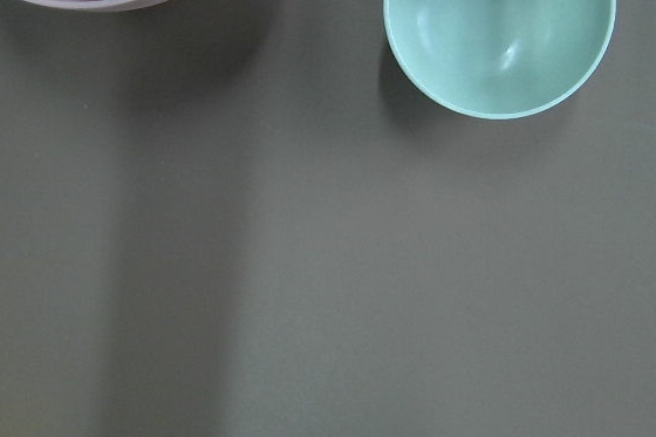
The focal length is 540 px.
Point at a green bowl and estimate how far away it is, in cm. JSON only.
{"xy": [499, 2], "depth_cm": 37.0}
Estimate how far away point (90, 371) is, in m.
0.383
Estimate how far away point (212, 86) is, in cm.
38.0
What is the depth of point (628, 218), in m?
0.377
